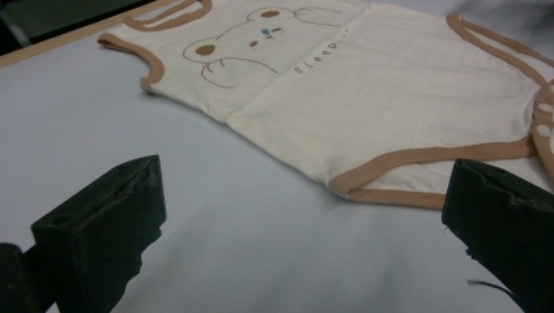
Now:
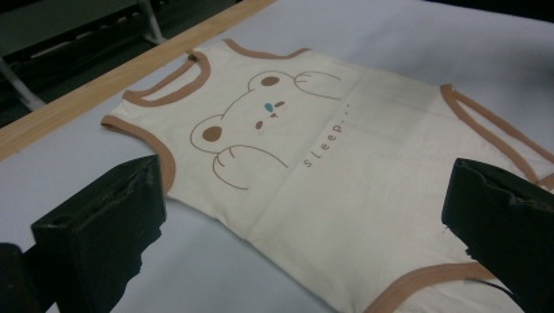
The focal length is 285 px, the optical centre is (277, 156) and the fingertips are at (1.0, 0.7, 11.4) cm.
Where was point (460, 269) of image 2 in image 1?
[452, 151]
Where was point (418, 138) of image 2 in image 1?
[418, 54]
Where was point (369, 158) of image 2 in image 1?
[363, 67]
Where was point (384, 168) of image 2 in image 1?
[379, 75]
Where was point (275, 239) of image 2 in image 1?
[254, 122]
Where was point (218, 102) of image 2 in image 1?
[216, 28]
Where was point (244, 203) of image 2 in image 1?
[228, 96]
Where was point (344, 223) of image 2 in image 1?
[330, 113]
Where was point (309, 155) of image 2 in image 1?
[300, 65]
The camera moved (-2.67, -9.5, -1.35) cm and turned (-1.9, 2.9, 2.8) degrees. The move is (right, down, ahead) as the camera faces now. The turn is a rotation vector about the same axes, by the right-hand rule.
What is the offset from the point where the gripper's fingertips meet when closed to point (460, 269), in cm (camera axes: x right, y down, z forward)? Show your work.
Match in image 1: (452, 151)
Lens distortion: small
Corrected for the turn = (452, 151) rotated by (1.9, -2.9, -2.8) degrees = (432, 134)
Parallax in y = 134 - 269 = -135 px
Pixels from centre = 134 - 156 = -22 px
Depth = (focal length × move down - pixels from centre × move ahead) / parallax = (285 × (-9.5) - (-22) × (-1.35)) / (-135) = (-2707.5 - 29.7) / (-135) = -2737.2 / (-135) = 20.3 cm
Right of the camera ≈ 13.2 cm
Down from the camera ≈ 8.1 cm
From the fingertips = (right, down, depth) - fingertips = (13.2, 8.1, 20.3) - (1.0, 0.7, 11.4) = (12.2, 7.4, 8.9) cm
Would closing now pinch that exact spot? no
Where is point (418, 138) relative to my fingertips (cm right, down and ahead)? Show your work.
Match in image 1: (418, 54)
Lens distortion: small
Corrected for the turn = (418, 54) rotated by (1.9, -2.9, -2.8) degrees = (397, 39)
Parallax in y = 39 - 138 = -99 px
Pixels from centre = 39 - 156 = -117 px
Depth = (focal length × move down - pixels from centre × move ahead) / parallax = (285 × (-9.5) - (-117) × (-1.35)) / (-99) = (-2707.5 - 157.95) / (-99) = -2865.45 / (-99) = 28.9 cm
Right of the camera ≈ 14.4 cm
Down from the camera ≈ -1.8 cm
From the fingertips = (right, down, depth) - fingertips = (14.4, -1.8, 28.9) - (1.0, 0.7, 11.4) = (13.4, -2.5, 17.5) cm
Would closing now pinch that exact spot? no
